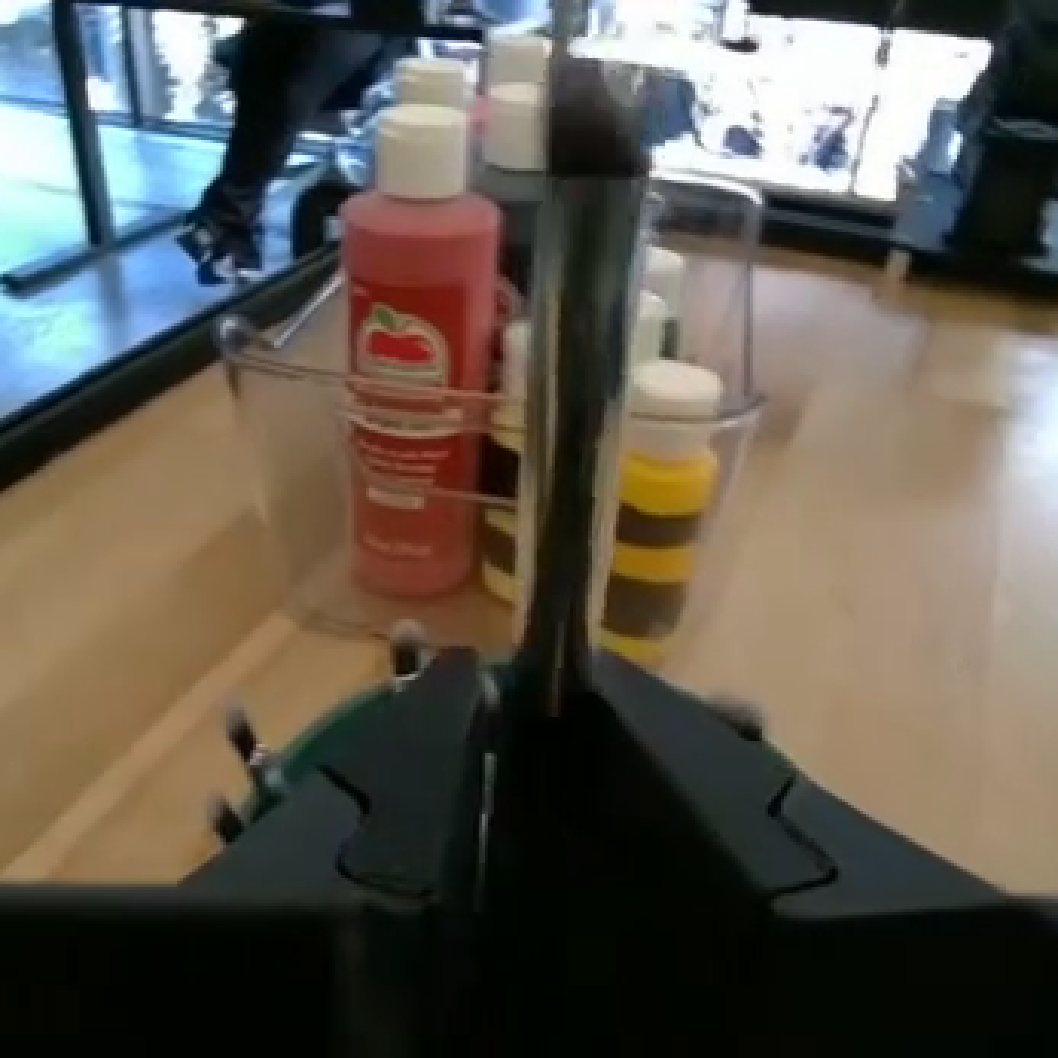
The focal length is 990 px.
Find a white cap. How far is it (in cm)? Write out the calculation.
Pixel: (425, 129)
Opposite edges: (422, 105), (422, 199)
Span in pixels = 199 - 105 = 94 px
Actual span: about 2.7 cm
Depth = focal length * actual span / span in pixels = 990 * 2.7 / 94 = 28.4 cm
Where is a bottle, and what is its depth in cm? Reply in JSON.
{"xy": [416, 224], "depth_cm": 29.2}
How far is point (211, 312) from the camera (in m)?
0.535
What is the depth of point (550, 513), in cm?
8.8
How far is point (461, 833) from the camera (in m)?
0.074
